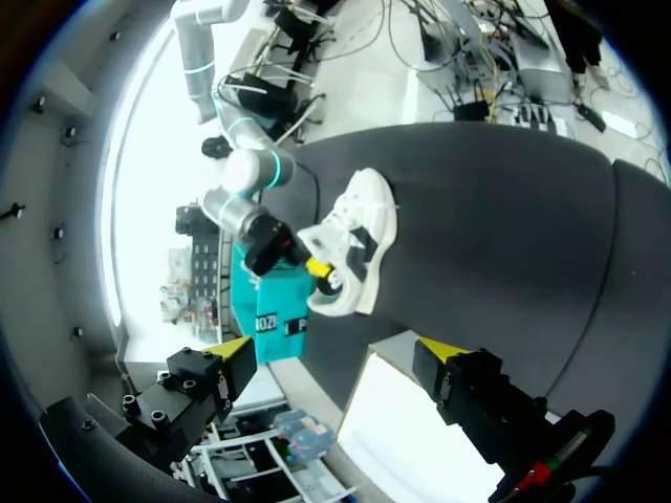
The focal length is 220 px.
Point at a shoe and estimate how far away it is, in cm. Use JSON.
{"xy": [352, 240], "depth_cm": 38.4}
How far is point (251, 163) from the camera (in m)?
0.361
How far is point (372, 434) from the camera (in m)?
0.284
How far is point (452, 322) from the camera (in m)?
0.296
